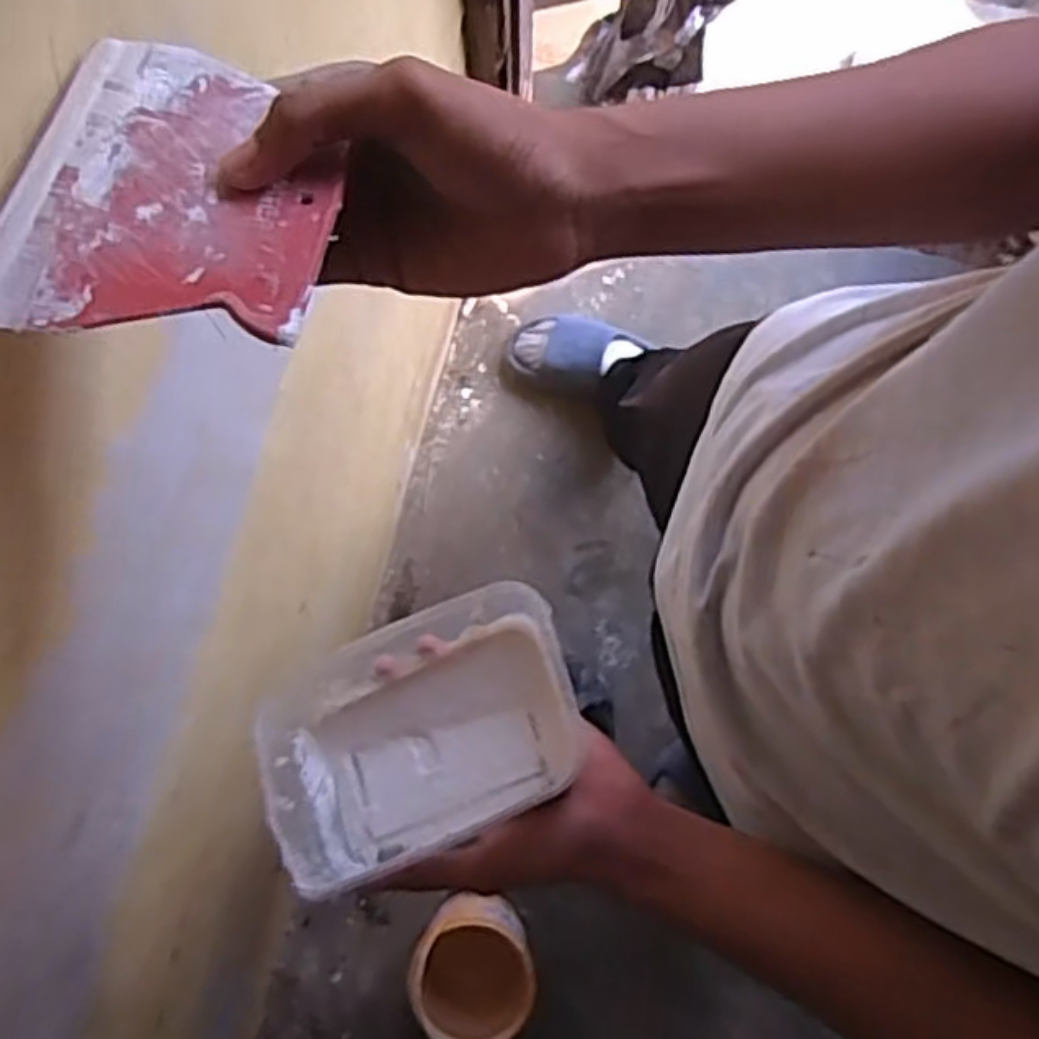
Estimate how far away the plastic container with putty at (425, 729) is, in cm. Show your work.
Edges: (264, 808), (570, 676)
Physical size ~ 17.9 cm
Size in the image = sqrt((570 - 264)**2 + (808 - 676)**2) = 333 px
Focal length ~ 980 px
Distance = focal length * physical size / size in the image = 980 * 17.9 / 333 = 52.7 cm
